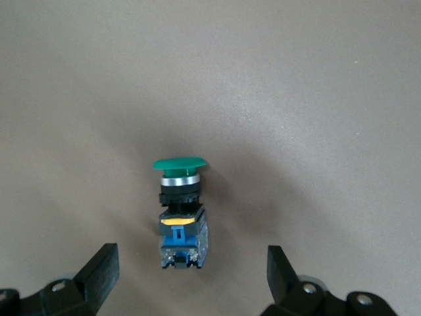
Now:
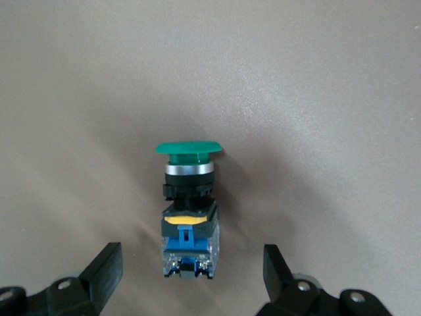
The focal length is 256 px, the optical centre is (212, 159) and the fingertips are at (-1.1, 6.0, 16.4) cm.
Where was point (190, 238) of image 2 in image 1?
[182, 236]
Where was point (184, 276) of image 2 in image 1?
[178, 267]
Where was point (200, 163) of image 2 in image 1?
[189, 175]
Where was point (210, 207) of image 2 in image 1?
[198, 210]
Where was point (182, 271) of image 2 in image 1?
[176, 263]
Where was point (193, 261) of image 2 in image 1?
[185, 254]
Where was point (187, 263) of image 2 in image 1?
[180, 256]
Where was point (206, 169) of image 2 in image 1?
[194, 180]
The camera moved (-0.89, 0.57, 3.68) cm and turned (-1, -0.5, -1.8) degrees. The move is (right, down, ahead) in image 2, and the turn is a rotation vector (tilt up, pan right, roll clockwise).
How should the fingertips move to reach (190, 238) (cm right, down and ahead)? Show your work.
Match in image 1: (182, 236)
Lens distortion: small
Corrected for the turn = (182, 236) rotated by (1, 0.5, 1.8) degrees = (182, 230)
Disparity in x = 182 - 190 = -8 px, too small to triangulate
Depth by eye: about 14.3 cm
Right of the camera = (x - centre x) * depth / focal length = (190 - 212) * 14.3 / 256 = -1.2 cm
Down from the camera = (y - centre y) * depth / focal length = (238 - 159) * 14.3 / 256 = 4.4 cm
Offset = (right, down, depth) - fingertips = (-1.2, 4.4, 14.3) - (-1.1, 6.0, 16.4) = (-0.1, -1.6, -2.1) cm
If I closed now, would that point be between the fingertips? maybe
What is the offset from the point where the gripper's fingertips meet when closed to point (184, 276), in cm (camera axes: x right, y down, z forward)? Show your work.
Match in image 1: (178, 267)
Lens distortion: small
Corrected for the turn = (178, 267) rotated by (1, 0.5, 1.8) degrees = (177, 261)
Disparity in y = 261 - 276 = -15 px
Pixels from centre = 261 - 159 = 102 px
Depth = (focal length * move down - pixels from centre * move ahead) / disparity = (256 * 0.57 - 102 * 3.68) / (-15) = (145.92 - 375.36) / (-15) = -229.44 / (-15) = 15.3 cm
Right of the camera = (x - centre x) * depth / focal length = (184 - 212) * 15.3 / 256 = -1.7 cm
Down from the camera = (y - centre y) * depth / focal length = (276 - 159) * 15.3 / 256 = 7.0 cm
Offset = (right, down, depth) - fingertips = (-1.7, 7.0, 15.3) - (-1.1, 6.0, 16.4) = (-0.6, 1.0, -1.1) cm
If I closed now, would that point be between the fingertips? yes
